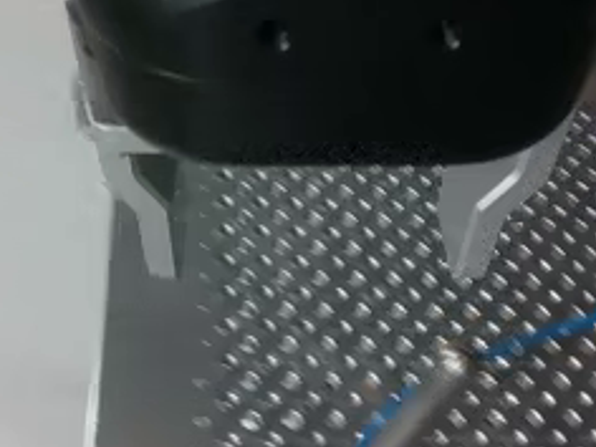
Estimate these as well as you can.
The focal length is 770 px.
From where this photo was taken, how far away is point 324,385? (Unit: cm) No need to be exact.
38cm

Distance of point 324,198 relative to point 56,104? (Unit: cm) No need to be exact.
18cm

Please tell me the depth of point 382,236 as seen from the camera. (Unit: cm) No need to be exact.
44cm

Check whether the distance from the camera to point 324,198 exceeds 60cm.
nope

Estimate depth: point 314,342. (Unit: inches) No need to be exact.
15in

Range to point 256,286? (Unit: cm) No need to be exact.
40cm

